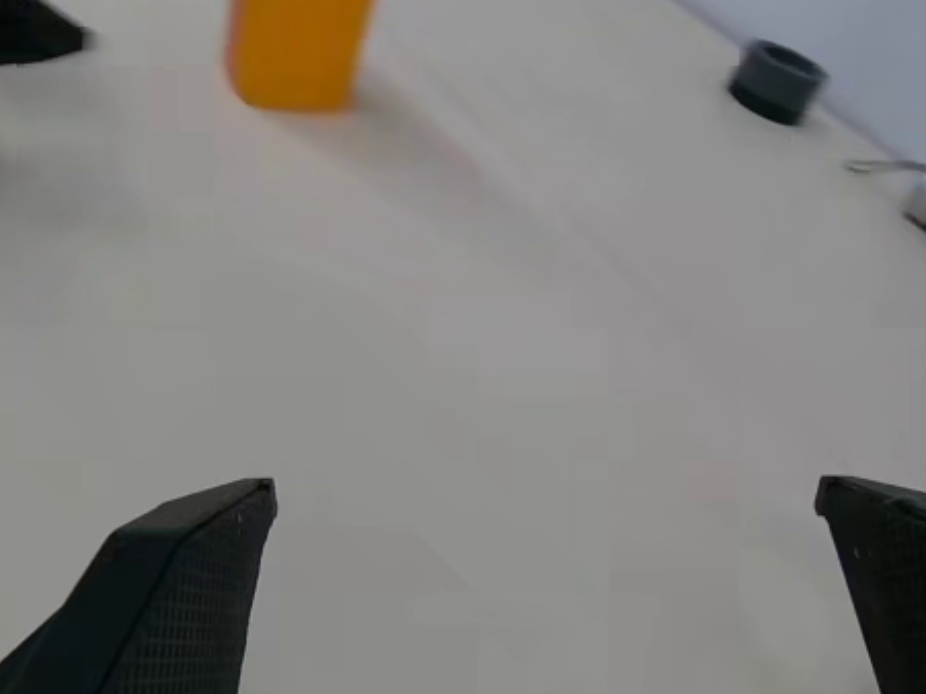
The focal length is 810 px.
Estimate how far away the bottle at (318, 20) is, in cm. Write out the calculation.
True span ≈ 5.9 cm
Edge pixels: (232, 11), (367, 26)
Apparent span = √((367 - 232)² + (26 - 11)²) = 136 px
Depth = focal length · true span / apparent span = 810 · 5.9 / 136 = 35.1 cm
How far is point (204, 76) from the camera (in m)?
0.367
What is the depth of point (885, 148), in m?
0.620
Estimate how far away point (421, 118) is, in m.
0.406
